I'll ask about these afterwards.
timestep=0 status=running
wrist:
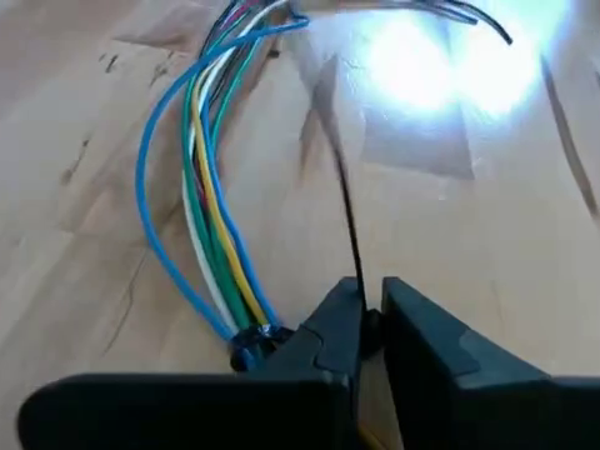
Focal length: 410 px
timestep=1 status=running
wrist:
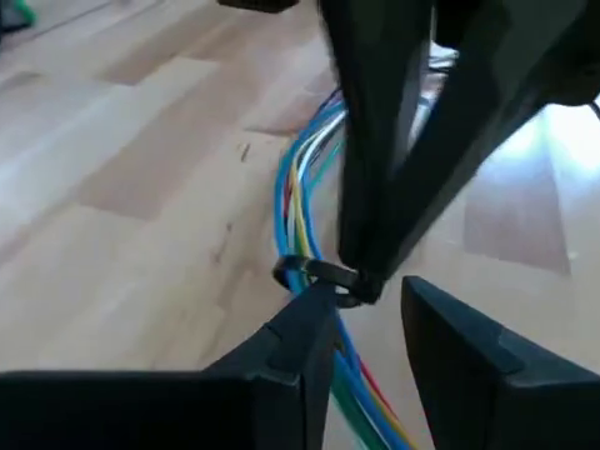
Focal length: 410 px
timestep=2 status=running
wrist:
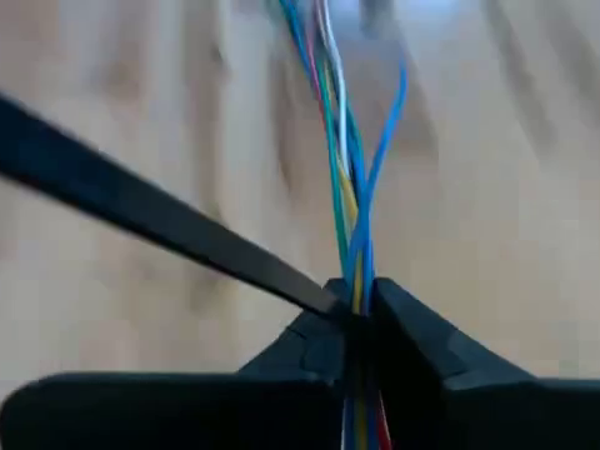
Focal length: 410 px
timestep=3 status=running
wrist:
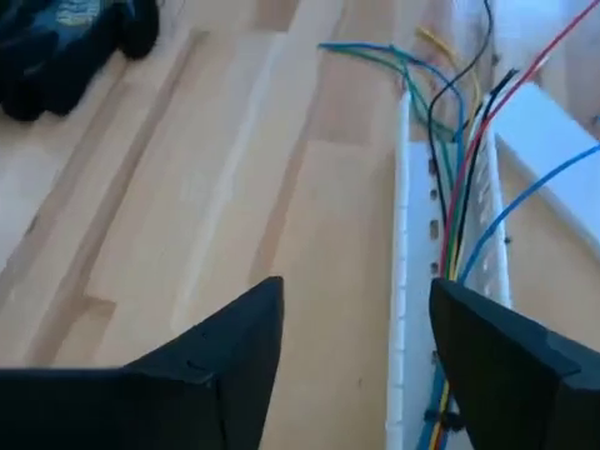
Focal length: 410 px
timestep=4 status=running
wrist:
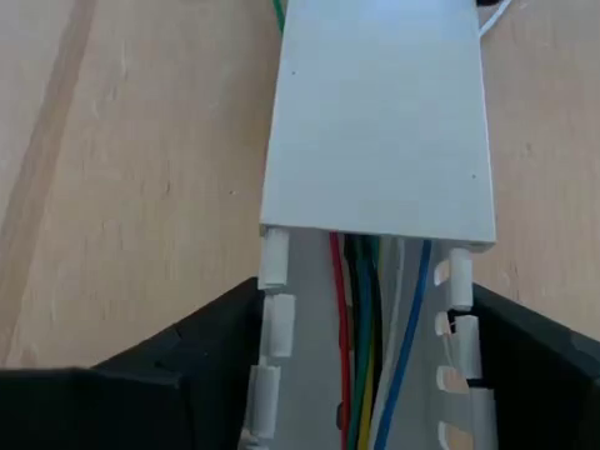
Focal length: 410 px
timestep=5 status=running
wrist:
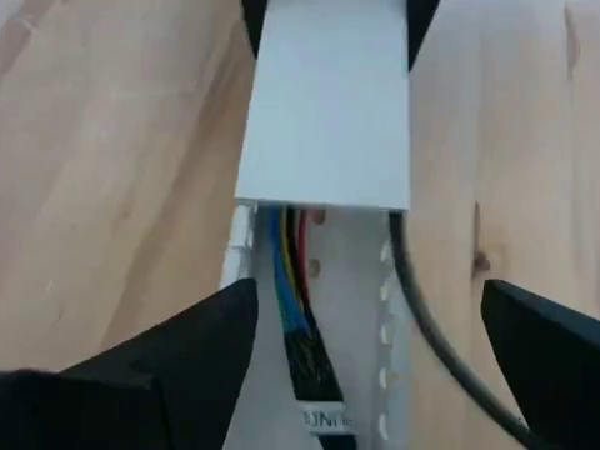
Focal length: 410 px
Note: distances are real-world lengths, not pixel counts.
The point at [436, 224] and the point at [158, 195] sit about 121 mm from each other.
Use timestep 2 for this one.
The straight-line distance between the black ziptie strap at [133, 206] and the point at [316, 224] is 129 mm.
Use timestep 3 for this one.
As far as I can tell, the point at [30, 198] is 313 mm from the camera.
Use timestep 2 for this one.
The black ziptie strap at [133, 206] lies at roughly 44 mm from the camera.
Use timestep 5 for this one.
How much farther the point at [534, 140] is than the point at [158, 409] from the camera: 134 mm.
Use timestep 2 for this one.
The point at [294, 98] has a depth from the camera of 207 mm.
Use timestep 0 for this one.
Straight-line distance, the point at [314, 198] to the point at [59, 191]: 83 mm.
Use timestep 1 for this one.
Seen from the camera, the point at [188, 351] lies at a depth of 141 mm.
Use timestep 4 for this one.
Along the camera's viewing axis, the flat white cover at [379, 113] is 97 mm out.
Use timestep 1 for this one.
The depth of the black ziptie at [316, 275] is 106 mm.
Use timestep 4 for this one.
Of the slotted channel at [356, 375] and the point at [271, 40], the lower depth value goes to the slotted channel at [356, 375].
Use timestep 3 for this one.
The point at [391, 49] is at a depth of 325 mm.
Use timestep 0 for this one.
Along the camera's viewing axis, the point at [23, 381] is 97 mm out.
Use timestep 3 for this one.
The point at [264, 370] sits 83 mm from the camera.
